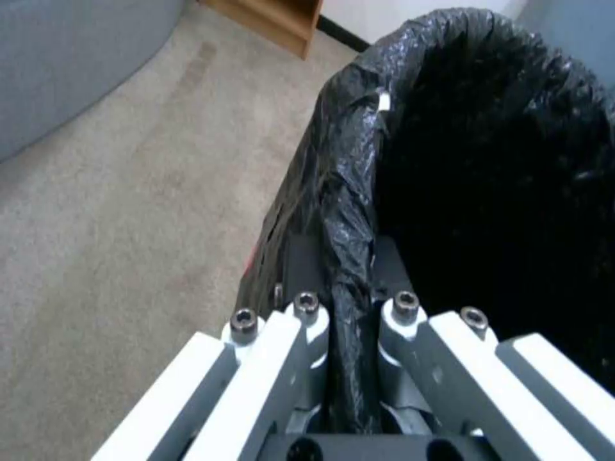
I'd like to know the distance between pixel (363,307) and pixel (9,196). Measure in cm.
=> Approximately 59cm.
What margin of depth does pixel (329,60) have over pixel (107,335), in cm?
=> Around 84cm, I think.
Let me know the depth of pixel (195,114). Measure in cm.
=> Somewhere near 73cm.
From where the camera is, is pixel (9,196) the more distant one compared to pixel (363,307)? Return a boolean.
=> true
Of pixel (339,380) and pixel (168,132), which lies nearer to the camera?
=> Pixel (339,380) is nearer.
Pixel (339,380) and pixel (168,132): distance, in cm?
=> Around 68cm.
